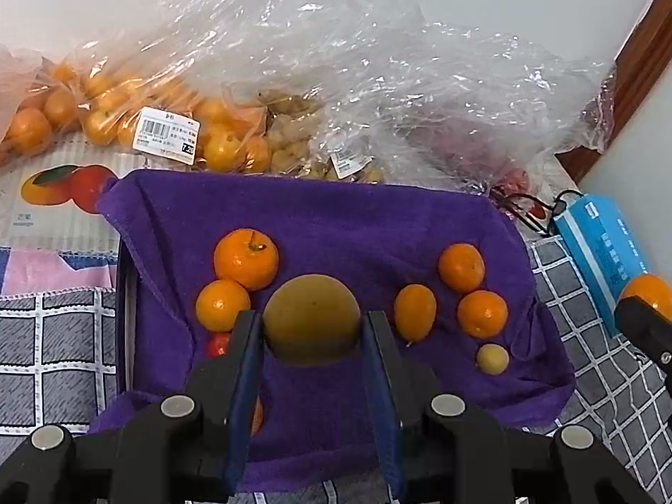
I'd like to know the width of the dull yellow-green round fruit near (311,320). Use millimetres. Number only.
26

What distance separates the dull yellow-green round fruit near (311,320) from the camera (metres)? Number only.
0.111

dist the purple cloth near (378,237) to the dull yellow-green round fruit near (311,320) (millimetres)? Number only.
257

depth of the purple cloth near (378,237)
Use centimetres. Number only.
36.2

